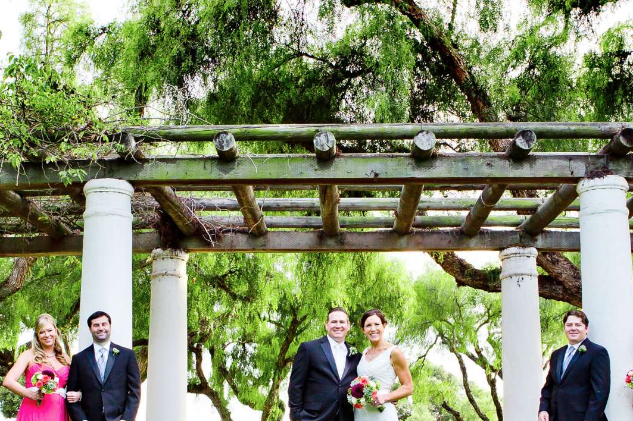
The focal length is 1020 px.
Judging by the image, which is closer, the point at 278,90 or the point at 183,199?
the point at 183,199

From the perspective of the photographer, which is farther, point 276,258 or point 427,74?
point 276,258

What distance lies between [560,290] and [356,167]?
6.42 meters

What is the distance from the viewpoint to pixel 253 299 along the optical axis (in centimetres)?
1878

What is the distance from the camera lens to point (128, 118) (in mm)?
9269

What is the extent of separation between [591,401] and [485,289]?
22.0 ft

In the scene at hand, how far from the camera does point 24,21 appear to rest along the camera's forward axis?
55.6 feet

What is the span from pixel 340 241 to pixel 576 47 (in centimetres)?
457

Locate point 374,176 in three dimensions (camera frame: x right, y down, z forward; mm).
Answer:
(528, -303, 9386)

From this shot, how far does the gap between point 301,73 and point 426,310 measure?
41.1 ft

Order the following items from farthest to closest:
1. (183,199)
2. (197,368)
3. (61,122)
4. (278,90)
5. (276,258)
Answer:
(197,368) > (276,258) > (278,90) > (183,199) > (61,122)

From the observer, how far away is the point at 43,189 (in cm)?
959

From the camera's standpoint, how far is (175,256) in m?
12.0

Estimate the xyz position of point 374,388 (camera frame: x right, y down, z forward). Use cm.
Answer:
(43, 132, 753)

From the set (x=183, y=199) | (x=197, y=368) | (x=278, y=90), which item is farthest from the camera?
(x=197, y=368)

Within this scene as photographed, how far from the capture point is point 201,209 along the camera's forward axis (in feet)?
37.6

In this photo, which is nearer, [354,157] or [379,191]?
[354,157]

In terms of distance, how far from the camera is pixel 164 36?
525 inches

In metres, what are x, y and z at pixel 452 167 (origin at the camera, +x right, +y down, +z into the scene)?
(1.23, -0.39, 9.33)

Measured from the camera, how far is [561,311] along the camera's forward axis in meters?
23.0

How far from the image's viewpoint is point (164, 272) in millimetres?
12021

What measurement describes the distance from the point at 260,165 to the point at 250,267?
9.38m

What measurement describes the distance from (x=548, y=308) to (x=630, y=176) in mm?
13843
